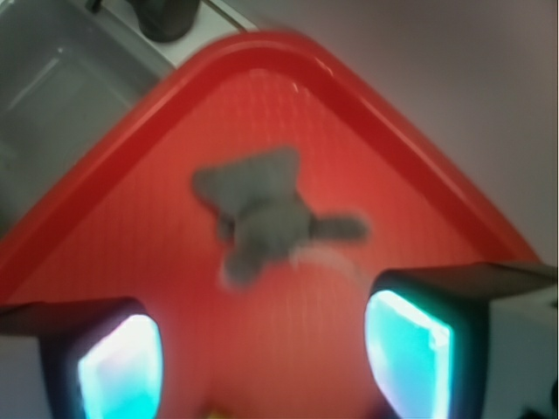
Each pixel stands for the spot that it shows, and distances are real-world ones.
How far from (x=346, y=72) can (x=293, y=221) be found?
0.310ft

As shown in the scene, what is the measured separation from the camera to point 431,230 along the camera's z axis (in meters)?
0.153

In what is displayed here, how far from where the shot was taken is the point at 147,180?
150 mm

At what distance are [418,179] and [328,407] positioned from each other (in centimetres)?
12.6

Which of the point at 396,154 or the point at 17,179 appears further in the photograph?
the point at 17,179

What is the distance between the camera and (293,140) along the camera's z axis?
160 mm

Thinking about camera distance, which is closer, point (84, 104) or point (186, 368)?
point (186, 368)

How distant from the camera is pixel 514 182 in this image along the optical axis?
0.582 feet

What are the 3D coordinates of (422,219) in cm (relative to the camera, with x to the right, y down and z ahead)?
(8.5, 0.3, 15.4)

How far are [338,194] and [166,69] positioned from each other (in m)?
0.127

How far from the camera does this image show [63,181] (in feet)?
0.435

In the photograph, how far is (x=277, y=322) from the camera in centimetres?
14.1

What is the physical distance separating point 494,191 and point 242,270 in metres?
0.171

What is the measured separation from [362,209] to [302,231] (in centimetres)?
5.5

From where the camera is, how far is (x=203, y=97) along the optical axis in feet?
0.525

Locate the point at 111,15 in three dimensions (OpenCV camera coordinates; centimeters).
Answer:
(-10.0, -12.8, 17.4)

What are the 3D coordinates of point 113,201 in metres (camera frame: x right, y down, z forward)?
(-0.079, -0.006, 0.147)

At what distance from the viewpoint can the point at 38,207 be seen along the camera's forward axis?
0.426ft

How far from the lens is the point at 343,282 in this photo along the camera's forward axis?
146 mm

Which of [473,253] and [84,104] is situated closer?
[473,253]

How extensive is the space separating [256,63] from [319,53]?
1.41 inches
